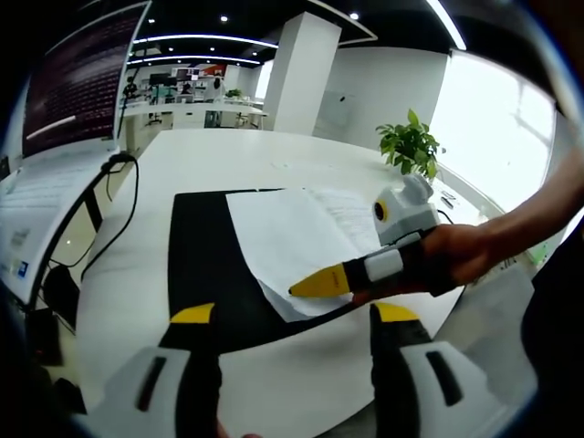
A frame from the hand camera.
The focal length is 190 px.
Input: depth check: the spot at pixel (196, 174) beyond the leafy potted plant near (411, 147)?
1: No 2: Yes
Output: 1
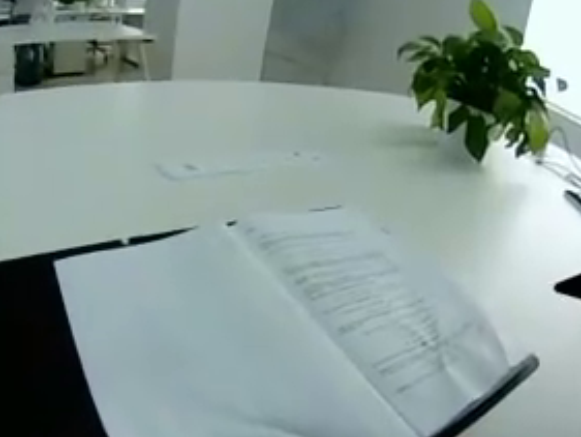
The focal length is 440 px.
Input: depth check: the spot at pixel (160, 110) beyond the spot at pixel (335, 423)?
1: Yes 2: No
Output: 1
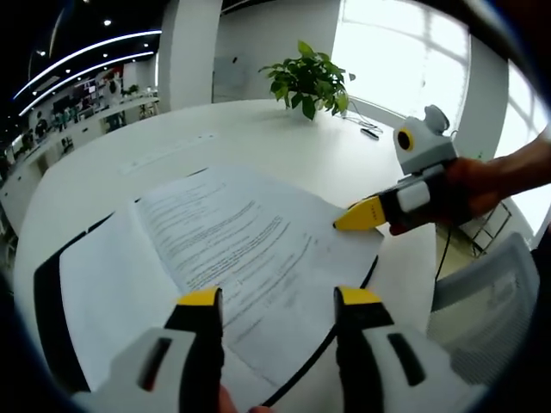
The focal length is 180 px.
Input: depth check: the spot at pixel (160, 190) beyond the printed page near (233, 240)?
1: Yes 2: No
Output: 1
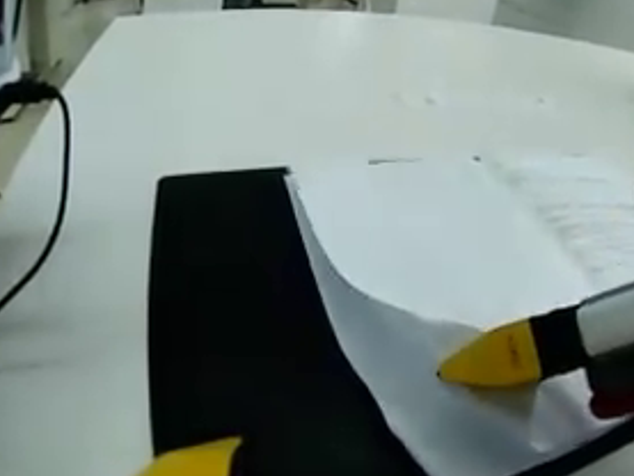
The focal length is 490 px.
Input: depth check: the spot at pixel (365, 371) beyond the spot at pixel (525, 227)?
1: No 2: Yes
Output: 1
